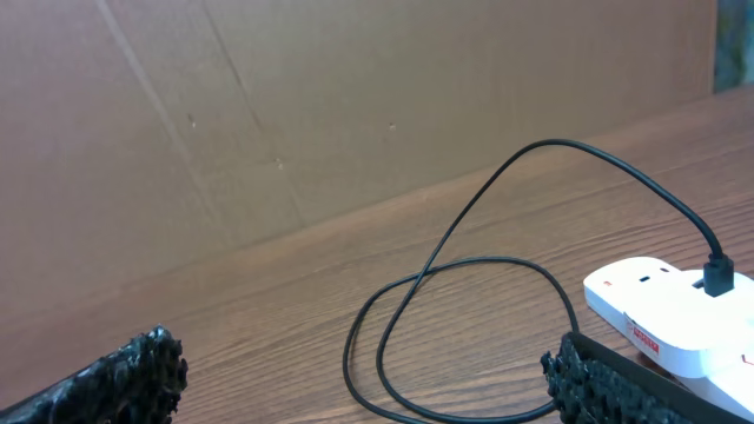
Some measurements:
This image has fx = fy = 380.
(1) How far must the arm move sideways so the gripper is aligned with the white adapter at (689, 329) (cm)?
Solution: 17.6 to the right
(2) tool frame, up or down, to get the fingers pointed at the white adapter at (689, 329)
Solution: down
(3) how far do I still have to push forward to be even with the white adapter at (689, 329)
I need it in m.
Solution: 0.094
